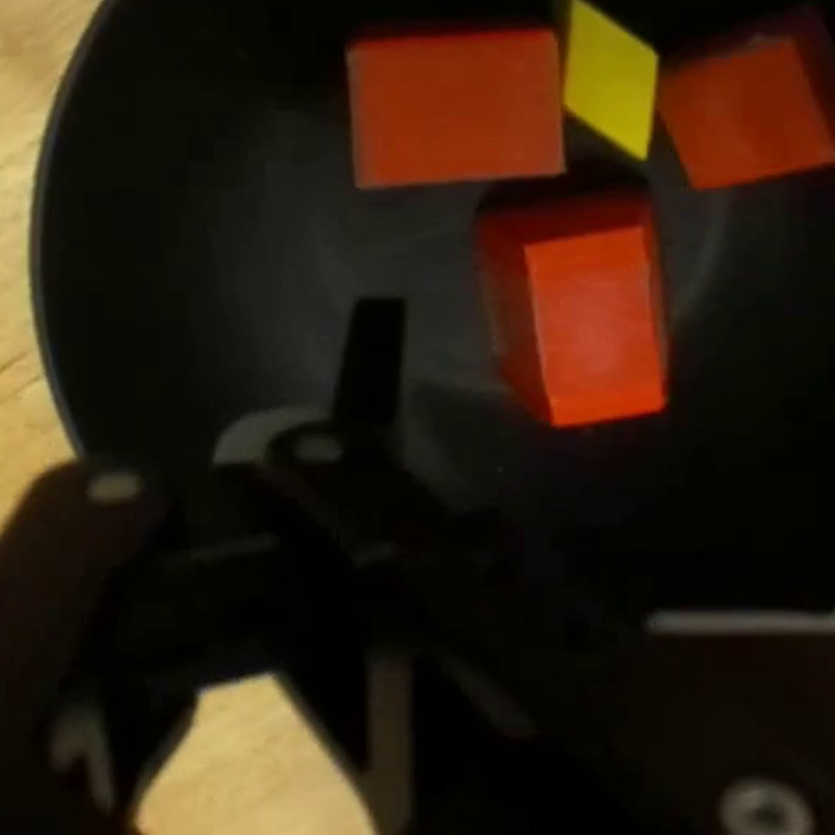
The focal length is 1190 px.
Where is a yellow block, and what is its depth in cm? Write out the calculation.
Location: (610, 80)
Edges: (565, 78), (656, 78)
Size in the image = 656 − 565 = 91 px
Real size ≈ 1.7 cm
Distance = focal length × real size ÷ size in the image = 1190 × 1.7 ÷ 91 = 22.2 cm
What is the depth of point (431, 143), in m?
0.214
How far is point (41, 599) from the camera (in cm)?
9.5
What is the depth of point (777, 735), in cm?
7.6
